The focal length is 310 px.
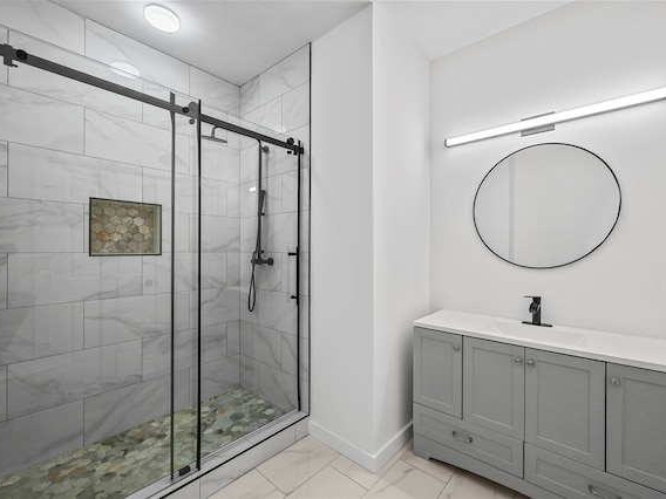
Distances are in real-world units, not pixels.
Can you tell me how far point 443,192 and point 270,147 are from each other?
127 cm

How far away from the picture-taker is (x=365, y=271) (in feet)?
5.93

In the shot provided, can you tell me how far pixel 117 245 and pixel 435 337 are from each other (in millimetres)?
1726

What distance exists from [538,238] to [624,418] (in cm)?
99

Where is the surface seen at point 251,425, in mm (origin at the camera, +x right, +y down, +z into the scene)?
(-495, 1087, 1939)

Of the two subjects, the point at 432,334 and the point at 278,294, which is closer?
the point at 432,334

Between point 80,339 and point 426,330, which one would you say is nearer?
point 80,339

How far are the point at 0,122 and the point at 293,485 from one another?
2094mm

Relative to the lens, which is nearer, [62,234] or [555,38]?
[62,234]

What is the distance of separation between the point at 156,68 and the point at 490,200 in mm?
2553

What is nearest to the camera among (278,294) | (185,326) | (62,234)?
(62,234)

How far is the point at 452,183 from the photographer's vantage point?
7.20 ft

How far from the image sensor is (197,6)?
1.92 metres

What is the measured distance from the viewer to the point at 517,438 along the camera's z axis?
1.48 m

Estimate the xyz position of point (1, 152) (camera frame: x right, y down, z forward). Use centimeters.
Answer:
(-130, -38, 130)

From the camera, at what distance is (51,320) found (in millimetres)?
1412

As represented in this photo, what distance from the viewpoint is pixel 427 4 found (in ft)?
5.80

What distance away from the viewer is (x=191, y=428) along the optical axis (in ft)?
5.38

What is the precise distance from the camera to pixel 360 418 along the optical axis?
182cm

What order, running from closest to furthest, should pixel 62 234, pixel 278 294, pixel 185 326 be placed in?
1. pixel 62 234
2. pixel 185 326
3. pixel 278 294

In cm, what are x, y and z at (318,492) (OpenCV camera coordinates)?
(-7, 125, 159)

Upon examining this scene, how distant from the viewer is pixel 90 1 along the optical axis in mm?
1904

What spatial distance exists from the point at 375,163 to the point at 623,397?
1576 millimetres
